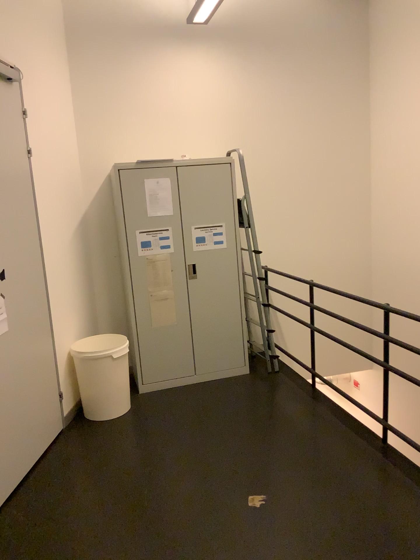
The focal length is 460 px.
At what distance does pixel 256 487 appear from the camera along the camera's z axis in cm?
253

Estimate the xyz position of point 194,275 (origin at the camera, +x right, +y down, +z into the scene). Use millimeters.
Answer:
(-122, 15, 3947)

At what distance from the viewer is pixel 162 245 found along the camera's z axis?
3.81m

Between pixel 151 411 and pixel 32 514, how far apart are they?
48.9 inches

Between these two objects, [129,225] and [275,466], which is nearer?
[275,466]

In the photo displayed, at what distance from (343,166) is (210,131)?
4.70 ft

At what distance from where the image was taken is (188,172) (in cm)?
381

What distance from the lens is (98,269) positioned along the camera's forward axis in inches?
164

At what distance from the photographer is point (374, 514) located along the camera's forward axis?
2.27 metres

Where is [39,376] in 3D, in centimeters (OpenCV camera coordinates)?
(-111, 67, 303)

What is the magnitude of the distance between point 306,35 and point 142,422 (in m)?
3.79

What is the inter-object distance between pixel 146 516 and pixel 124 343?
148cm

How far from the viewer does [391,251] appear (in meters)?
4.58

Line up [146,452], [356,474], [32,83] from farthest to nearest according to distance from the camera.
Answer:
[32,83] > [146,452] > [356,474]

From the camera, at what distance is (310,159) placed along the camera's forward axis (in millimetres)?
4625

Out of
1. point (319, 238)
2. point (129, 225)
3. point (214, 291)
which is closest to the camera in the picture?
point (129, 225)

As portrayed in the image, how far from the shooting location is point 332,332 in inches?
138

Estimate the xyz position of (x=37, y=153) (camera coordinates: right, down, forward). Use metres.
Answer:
(-1.18, -0.83, 3.20)

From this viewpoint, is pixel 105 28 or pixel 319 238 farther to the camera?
pixel 319 238

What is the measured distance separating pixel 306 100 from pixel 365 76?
0.67 m

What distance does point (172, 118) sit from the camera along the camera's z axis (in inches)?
166

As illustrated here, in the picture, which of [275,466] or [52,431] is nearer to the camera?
[275,466]

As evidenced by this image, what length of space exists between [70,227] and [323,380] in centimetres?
234
